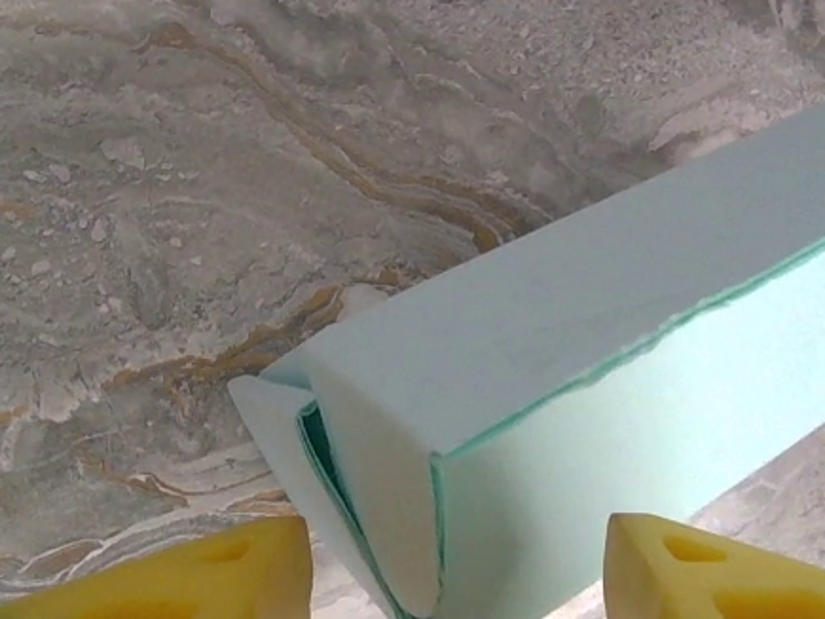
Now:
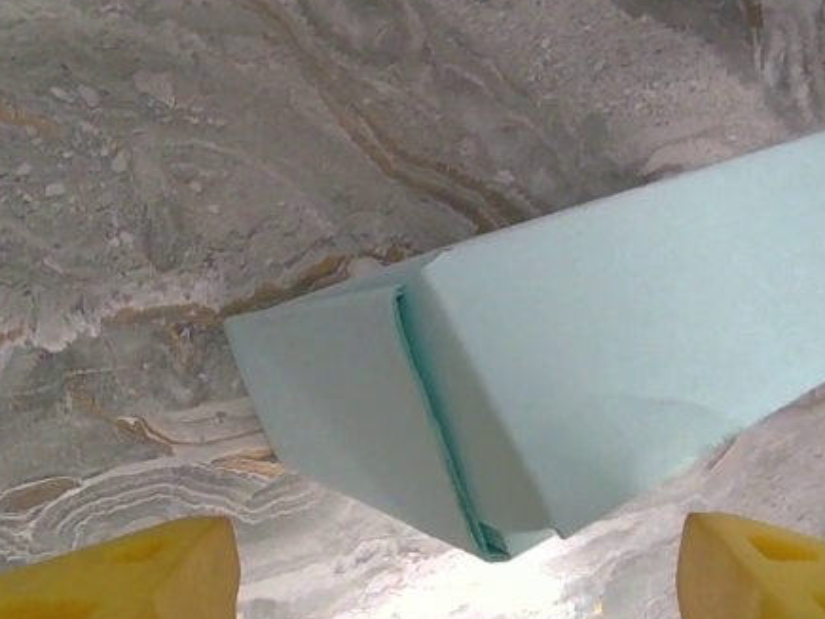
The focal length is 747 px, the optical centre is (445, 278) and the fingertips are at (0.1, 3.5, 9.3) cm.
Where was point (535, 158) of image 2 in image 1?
[529, 153]
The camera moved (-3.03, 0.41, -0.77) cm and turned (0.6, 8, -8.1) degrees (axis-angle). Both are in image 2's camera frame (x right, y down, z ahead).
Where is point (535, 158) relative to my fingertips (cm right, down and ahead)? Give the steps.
In image 1: (529, 153)
Lens distortion: small
Without the rotation = (529, 153) rotated by (-0.6, -8, 8.1) degrees = (441, 168)
Parallax in x = 441 - 535 = -94 px
Pixels from centre = 441 - 445 = -4 px
Depth = (focal length * move right - pixels from centre * move ahead) / parallax = (747 * (-3.03) - (-4) * (-0.77)) / (-94) = (-2263.41 - 3.08) / (-94) = -2266.49 / (-94) = 24.1 cm
Right of the camera = (x - centre x) * depth / focal length = (535 - 445) * 24.1 / 747 = 2.9 cm
Down from the camera = (y - centre y) * depth / focal length = (158 - 278) * 24.1 / 747 = -3.9 cm
Offset = (right, down, depth) - fingertips = (2.9, -3.9, 24.1) - (0.1, 3.5, 9.3) = (2.8, -7.4, 14.8) cm
Between the fingers? no
